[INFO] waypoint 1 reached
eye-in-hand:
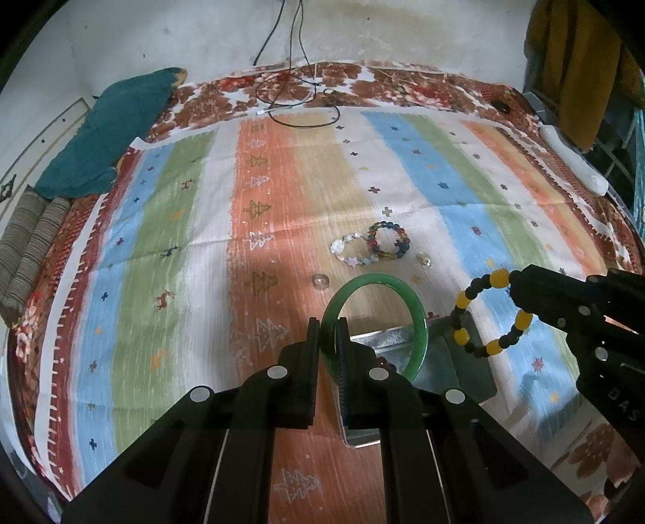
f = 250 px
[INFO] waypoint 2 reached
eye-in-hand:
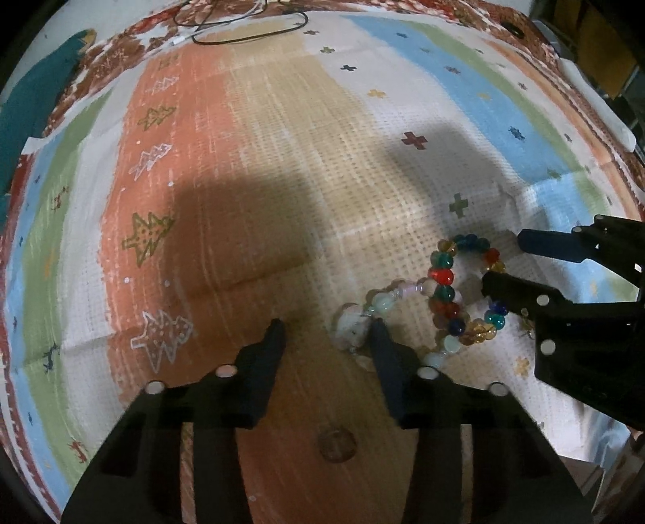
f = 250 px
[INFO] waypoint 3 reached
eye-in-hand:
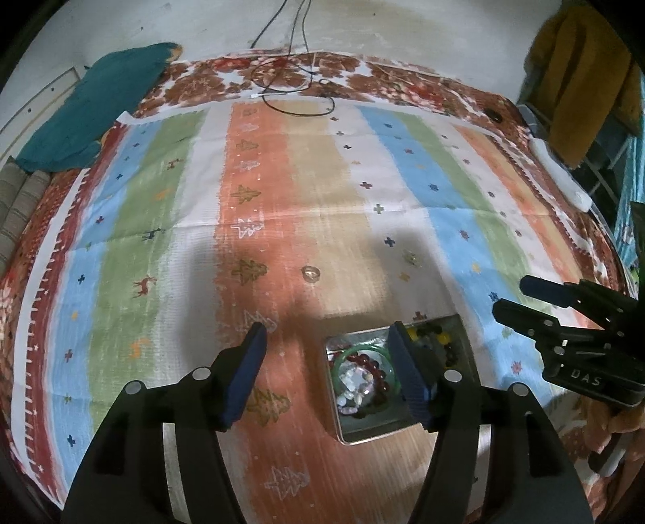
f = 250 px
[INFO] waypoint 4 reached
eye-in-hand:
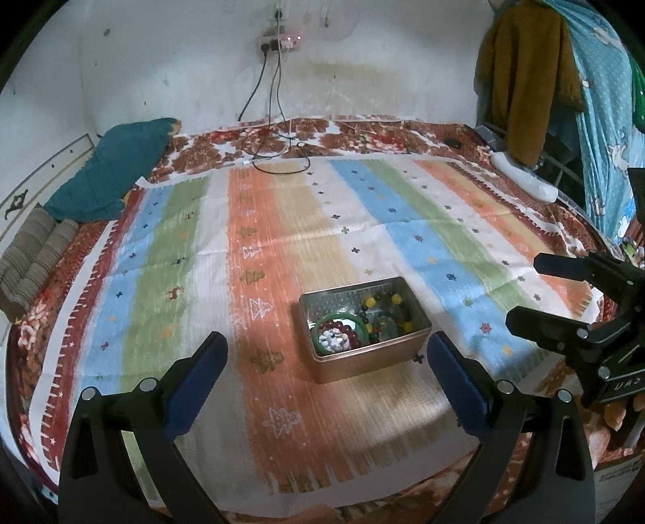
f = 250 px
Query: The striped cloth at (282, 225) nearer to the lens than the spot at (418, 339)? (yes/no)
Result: No
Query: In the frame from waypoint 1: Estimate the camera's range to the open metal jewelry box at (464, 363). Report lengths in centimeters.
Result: 22.4 centimeters
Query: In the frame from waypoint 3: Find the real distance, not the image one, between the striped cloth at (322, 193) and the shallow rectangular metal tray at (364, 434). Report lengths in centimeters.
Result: 31.6 centimeters
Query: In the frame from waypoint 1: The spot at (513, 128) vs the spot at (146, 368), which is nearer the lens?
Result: The spot at (146, 368)
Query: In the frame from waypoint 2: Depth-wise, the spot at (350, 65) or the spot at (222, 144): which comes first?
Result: The spot at (222, 144)
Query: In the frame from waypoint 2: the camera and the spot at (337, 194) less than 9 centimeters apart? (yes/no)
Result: No
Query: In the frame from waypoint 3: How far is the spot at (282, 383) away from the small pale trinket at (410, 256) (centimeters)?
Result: 22.9 centimeters
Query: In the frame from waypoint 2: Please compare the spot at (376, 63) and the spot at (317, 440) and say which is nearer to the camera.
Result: The spot at (317, 440)
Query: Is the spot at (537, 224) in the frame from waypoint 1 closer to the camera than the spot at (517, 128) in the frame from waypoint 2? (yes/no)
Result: No
